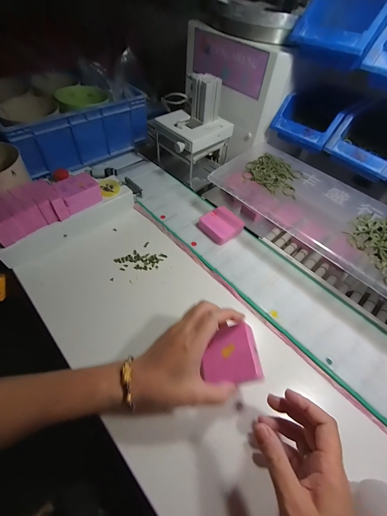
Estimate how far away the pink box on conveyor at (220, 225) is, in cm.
47.9
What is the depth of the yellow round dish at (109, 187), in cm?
48.1
